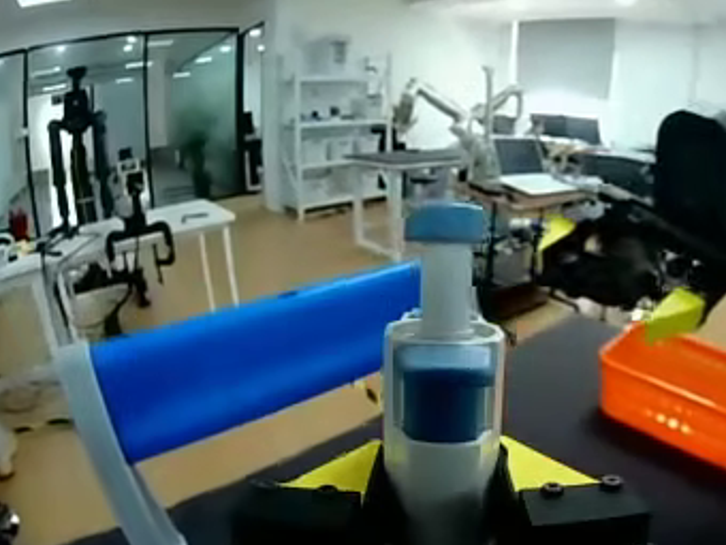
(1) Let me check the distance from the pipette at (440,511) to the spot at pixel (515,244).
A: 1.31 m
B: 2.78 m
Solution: B
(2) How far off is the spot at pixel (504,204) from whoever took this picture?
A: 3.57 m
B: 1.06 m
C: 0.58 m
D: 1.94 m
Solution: D
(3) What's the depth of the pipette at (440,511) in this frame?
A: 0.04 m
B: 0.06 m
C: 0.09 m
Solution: C
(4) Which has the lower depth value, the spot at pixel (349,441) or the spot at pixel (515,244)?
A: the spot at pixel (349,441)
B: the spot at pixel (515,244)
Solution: A
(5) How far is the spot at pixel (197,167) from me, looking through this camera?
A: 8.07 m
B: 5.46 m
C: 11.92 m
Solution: B
